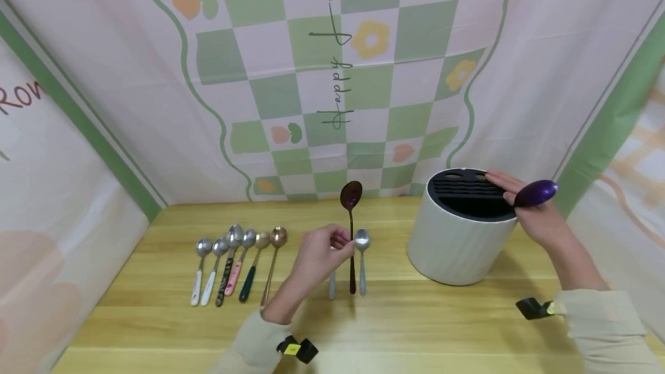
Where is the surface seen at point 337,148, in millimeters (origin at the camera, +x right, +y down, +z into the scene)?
(11, -95, 617)

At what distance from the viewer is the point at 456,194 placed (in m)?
0.470

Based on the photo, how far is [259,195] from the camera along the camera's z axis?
0.754m

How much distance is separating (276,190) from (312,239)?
358 millimetres

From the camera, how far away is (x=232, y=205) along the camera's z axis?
0.765 meters

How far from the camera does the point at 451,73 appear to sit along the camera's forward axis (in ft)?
1.662

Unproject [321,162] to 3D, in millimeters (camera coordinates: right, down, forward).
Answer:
(-27, -62, 645)

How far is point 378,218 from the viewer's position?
0.675 metres

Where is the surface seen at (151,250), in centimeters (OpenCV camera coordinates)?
(-43.9, 17.2, 64.0)

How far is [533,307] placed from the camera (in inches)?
15.29

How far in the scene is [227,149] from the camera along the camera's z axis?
0.600 m

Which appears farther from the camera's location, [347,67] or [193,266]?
[193,266]

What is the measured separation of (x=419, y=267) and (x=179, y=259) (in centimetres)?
53.1

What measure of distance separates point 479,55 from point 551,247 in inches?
14.43

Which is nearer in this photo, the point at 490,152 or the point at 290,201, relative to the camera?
the point at 490,152

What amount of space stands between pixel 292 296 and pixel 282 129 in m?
0.359

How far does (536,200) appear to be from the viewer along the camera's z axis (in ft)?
1.333

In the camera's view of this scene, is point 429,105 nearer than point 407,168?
Yes

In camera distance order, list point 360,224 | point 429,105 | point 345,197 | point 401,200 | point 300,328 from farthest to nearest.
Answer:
point 401,200 > point 360,224 > point 429,105 > point 300,328 > point 345,197

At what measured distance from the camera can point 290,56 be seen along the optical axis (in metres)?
0.464

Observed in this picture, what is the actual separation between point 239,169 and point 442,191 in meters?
0.449

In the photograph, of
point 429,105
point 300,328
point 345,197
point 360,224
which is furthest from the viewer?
point 360,224

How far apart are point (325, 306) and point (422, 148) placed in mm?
425
